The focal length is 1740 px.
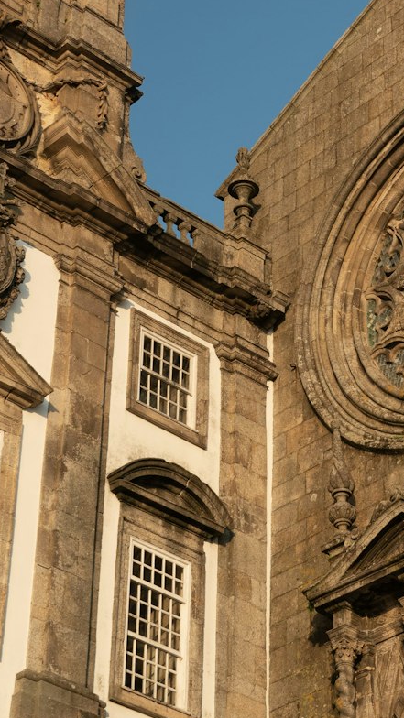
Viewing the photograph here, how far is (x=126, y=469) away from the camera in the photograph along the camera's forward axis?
738 inches

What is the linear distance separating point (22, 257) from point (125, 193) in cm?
207

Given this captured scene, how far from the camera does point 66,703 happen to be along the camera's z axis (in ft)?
55.2

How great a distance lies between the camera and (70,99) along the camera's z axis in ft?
68.9

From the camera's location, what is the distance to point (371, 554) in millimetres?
18093

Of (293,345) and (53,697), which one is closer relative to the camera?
(53,697)

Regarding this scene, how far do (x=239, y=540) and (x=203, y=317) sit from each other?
280cm

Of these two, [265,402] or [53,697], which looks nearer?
[53,697]

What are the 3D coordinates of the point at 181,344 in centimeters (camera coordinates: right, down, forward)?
(-24, -17, 2063)

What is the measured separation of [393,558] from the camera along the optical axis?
17.6 meters

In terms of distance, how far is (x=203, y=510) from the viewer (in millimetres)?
19597

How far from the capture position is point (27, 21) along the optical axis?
21.5 meters

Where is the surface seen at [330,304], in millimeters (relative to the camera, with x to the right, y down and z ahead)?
(1568, -665, 21329)

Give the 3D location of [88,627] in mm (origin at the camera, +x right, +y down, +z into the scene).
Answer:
(-1116, 2639, 17571)

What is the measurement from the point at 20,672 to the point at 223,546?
3709mm

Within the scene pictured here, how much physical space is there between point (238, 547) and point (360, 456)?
173 centimetres

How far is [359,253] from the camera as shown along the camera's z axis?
847 inches

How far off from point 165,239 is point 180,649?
4.81 m

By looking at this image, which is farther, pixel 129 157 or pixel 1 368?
pixel 129 157

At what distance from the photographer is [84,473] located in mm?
18228

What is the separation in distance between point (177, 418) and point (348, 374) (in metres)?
2.10
